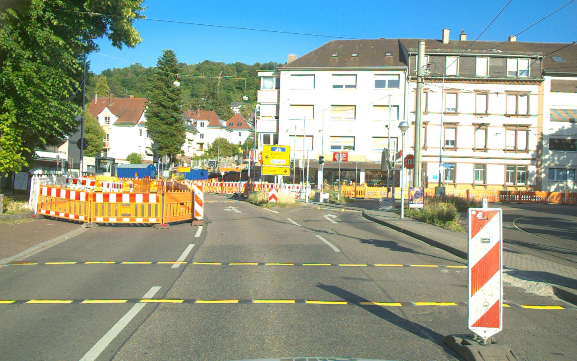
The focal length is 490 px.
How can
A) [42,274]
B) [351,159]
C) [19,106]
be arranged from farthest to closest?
1. [351,159]
2. [19,106]
3. [42,274]

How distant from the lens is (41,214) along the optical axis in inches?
615

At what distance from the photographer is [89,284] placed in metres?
6.94

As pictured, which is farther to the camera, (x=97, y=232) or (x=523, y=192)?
(x=523, y=192)

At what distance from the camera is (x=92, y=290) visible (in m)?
6.68

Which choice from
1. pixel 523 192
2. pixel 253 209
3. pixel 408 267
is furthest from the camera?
pixel 523 192

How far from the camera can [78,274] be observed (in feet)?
25.3

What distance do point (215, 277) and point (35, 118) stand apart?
12.0 metres

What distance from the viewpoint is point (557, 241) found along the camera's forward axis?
14746mm

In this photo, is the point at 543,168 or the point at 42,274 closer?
the point at 42,274

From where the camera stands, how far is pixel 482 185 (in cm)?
4757

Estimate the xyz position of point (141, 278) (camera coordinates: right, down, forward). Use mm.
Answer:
(-2324, 1474, 7432)

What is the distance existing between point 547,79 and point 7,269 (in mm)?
50578

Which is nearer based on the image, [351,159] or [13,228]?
[13,228]

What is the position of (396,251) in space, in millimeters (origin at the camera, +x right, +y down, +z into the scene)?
(2291, 1559, 10735)

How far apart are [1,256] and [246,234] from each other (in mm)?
6052

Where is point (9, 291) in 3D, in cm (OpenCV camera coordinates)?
(-380, 145, 650)

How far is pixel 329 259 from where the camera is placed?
31.1ft

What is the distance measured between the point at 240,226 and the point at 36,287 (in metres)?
9.34

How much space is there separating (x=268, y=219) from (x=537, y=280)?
1247cm

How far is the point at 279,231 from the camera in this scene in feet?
47.9

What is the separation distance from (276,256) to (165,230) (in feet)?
19.0

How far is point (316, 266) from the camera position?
8.73 m
